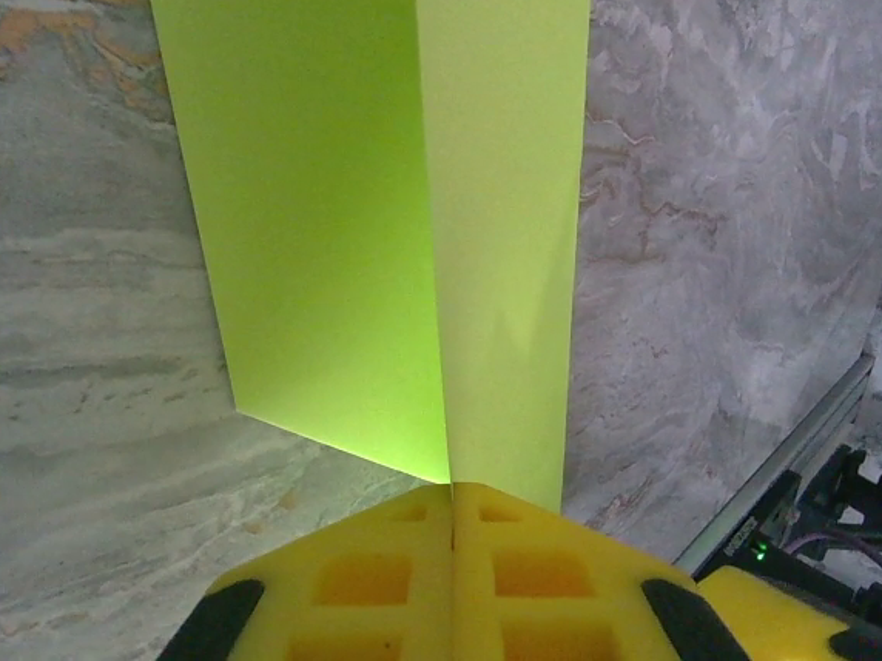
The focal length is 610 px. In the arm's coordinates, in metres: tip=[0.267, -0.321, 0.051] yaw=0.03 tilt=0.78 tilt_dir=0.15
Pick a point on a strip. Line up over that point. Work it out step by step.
Strip: at (327, 199)
Going straight down, the gripper lands at: (316, 423)
Offset right in the image ≈ -0.013 m
Offset up in the image ≈ 0.051 m
Image right, in the arm's axes = (cos(yaw), sin(yaw)) = (cos(0.03), sin(0.03)) = (1.000, 0.030)
Image up, in the arm's axes = (-sin(yaw), cos(yaw)) = (-0.030, 1.000)
Move = offset right × image right + offset up × image up = -0.013 × (1.000, 0.030) + 0.051 × (-0.030, 1.000) = (-0.015, 0.051) m
New position = tip + move = (0.267, -0.321) + (-0.015, 0.051) = (0.252, -0.270) m
Distance to move = √((-0.015)² + 0.051²) = 0.053 m
Already lined up (within 0.02 m)? 0.053 ≥ 0.02, so no
